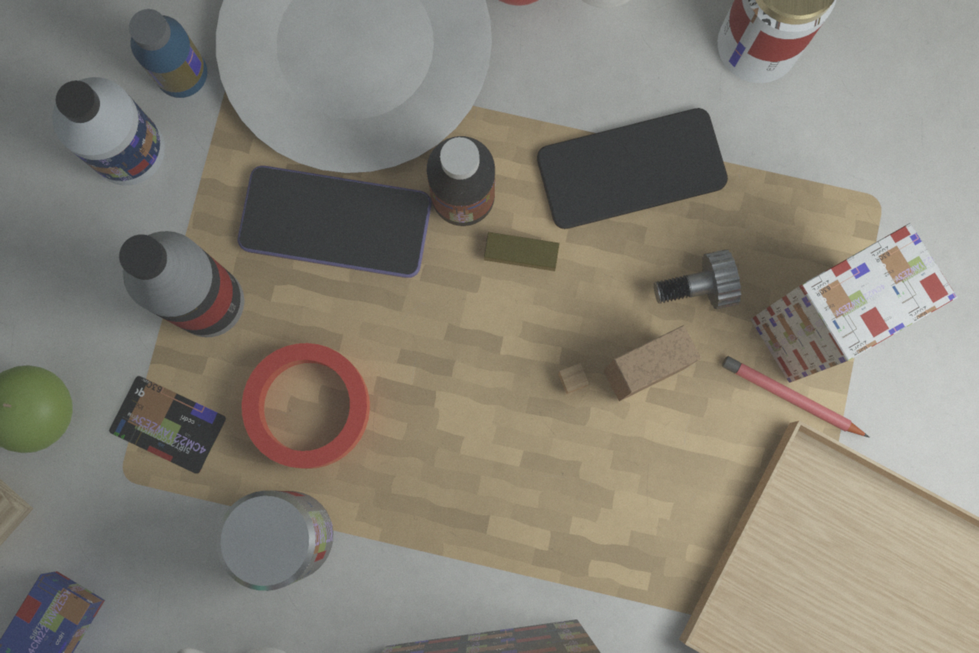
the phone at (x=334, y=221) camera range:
1.007 m.
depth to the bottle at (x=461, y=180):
0.915 m.
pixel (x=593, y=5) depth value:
1.043 m.
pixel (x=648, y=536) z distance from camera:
0.976 m.
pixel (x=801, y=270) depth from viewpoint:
1.009 m.
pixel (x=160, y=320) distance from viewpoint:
1.003 m.
